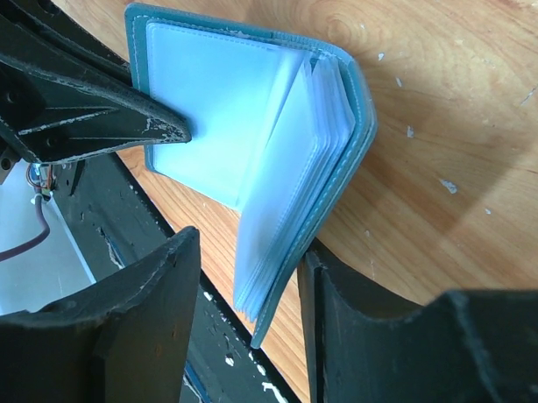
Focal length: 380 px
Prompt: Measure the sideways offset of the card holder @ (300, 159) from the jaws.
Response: Right 0.018 metres

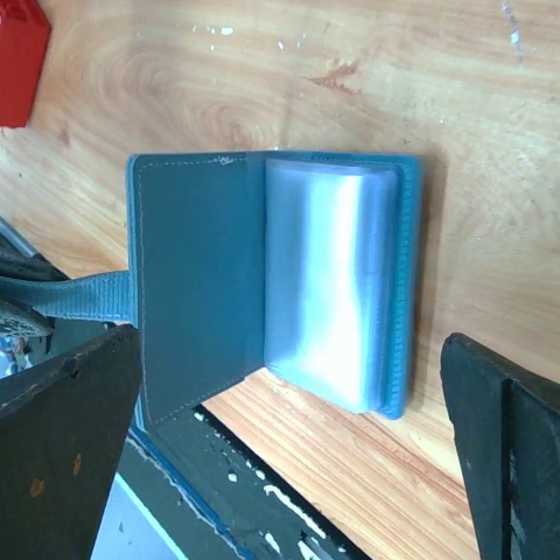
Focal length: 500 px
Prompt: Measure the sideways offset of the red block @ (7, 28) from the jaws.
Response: Left 0.206 metres

